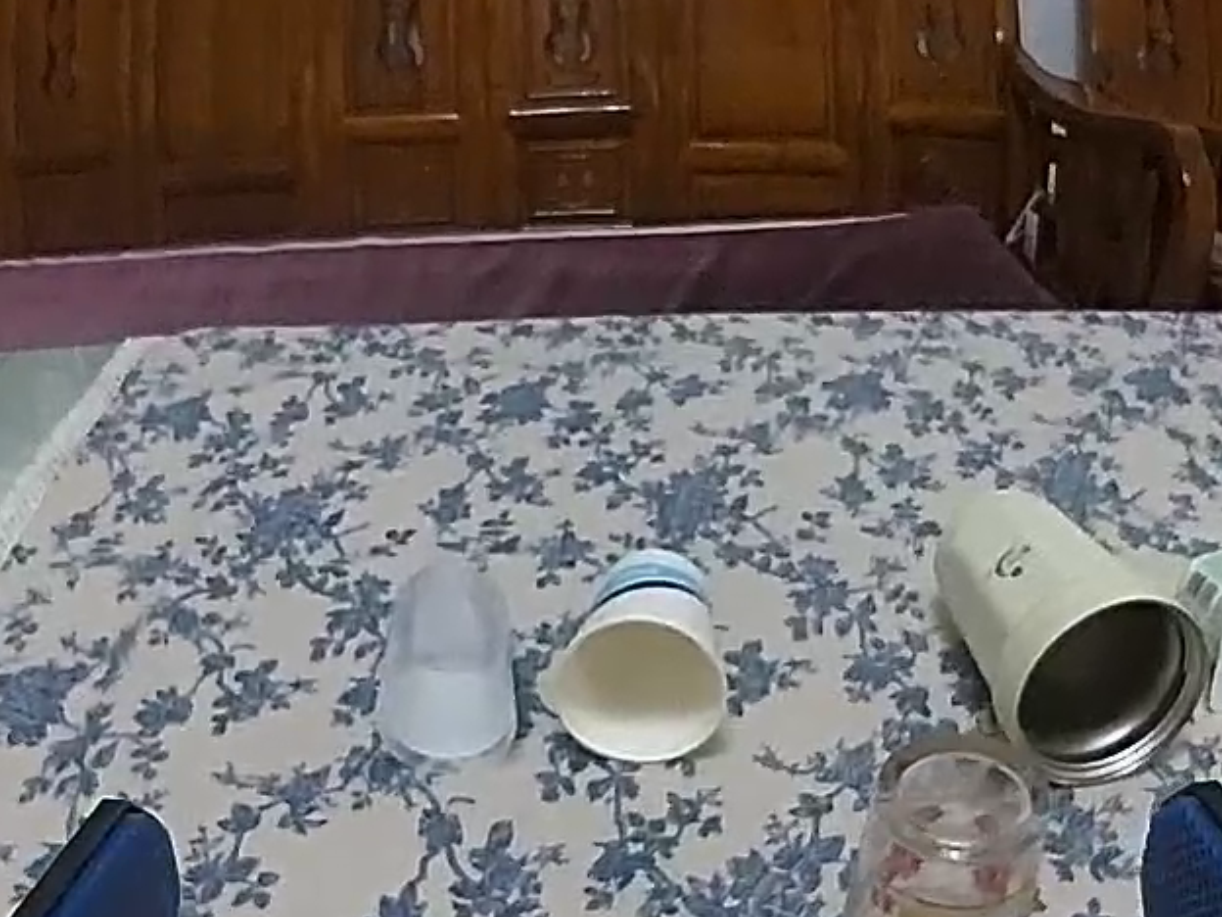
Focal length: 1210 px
Which way would a fan aimed from the paper cup seen at (639,684) at the frosted plastic cup seen at (443,702) push the air, right or left as seen by the camera?
Answer:
left
In a horizontally mirrored copy of this shot, the paper cup seen at (639,684) sits on which side of the frosted plastic cup seen at (443,702), left or right?
Answer:
left
